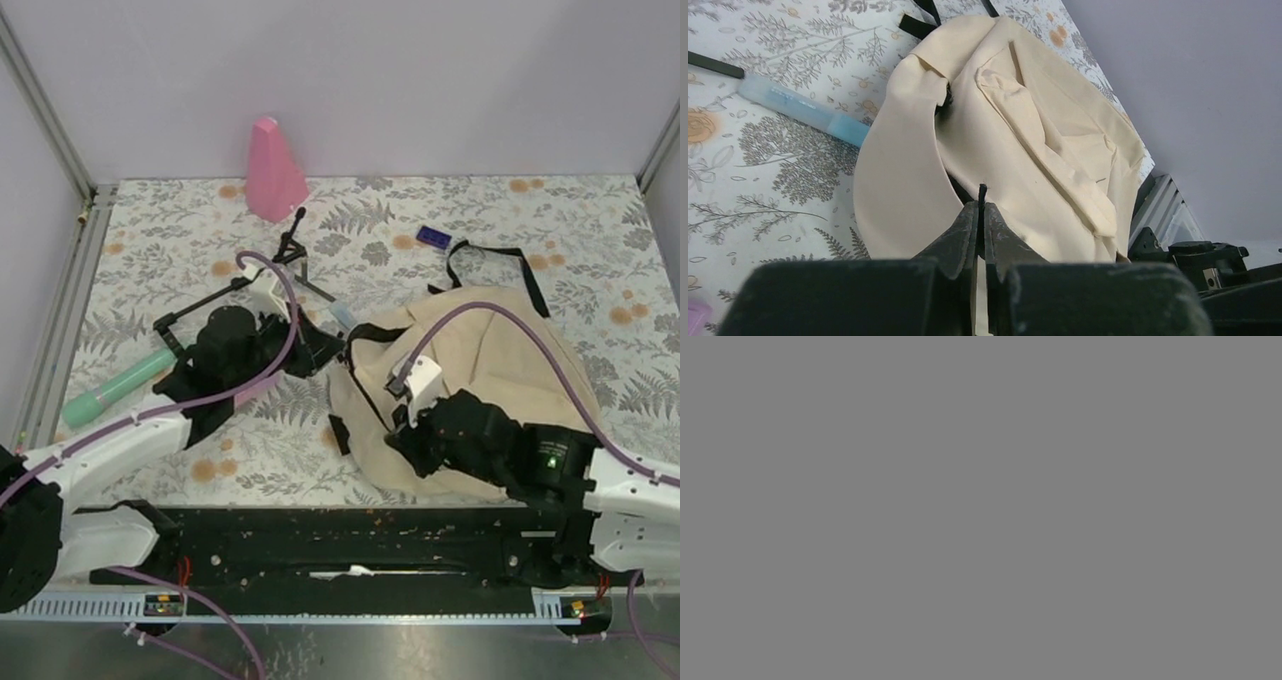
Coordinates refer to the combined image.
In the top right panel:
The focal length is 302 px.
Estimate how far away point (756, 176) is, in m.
0.244
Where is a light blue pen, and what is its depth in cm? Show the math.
Pixel: (801, 107)
Edges: (798, 120), (808, 98)
Size in pixels = sqrt((808 - 798)^2 + (120 - 98)^2) = 24 px
Physical size: about 2.2 cm
Distance = focal length * physical size / size in pixels = 302 * 2.2 / 24 = 27.7 cm
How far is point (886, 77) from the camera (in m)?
0.345
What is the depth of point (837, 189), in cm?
27.7
